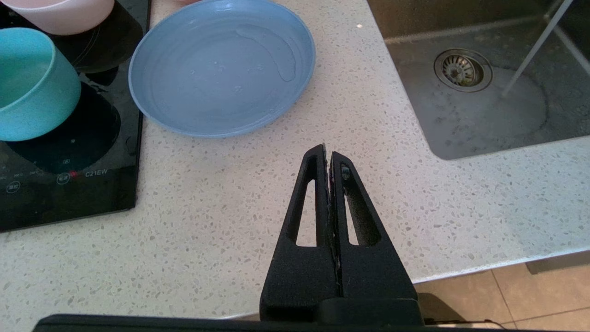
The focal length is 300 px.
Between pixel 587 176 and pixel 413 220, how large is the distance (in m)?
0.168

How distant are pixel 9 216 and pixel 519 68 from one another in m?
0.849

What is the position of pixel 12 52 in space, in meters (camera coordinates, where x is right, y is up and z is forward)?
(-0.328, 0.136, 0.343)

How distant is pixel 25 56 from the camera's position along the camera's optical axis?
1.141ft

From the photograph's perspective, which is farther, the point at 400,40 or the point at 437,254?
the point at 400,40

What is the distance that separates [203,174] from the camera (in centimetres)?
29.6

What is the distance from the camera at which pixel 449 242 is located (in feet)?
0.834

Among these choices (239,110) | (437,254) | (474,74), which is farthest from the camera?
(474,74)

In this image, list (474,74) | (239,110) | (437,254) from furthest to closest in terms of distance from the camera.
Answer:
(474,74), (239,110), (437,254)

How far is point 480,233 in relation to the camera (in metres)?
0.256

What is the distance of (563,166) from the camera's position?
0.911 feet

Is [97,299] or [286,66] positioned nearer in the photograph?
[97,299]

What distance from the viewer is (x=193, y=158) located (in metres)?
0.305

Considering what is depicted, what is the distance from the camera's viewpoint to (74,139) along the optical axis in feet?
1.048

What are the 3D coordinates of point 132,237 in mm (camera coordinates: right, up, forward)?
(-150, -61, 273)

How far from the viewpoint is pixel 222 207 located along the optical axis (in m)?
0.280

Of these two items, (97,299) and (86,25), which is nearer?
(97,299)

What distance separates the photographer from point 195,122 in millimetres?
314

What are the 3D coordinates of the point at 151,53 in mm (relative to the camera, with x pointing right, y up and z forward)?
(-171, 139, 352)

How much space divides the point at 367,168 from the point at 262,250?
125mm

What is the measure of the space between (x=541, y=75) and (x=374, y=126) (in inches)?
20.84

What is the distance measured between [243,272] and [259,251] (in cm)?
2.2

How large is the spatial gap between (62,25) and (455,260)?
1.709ft
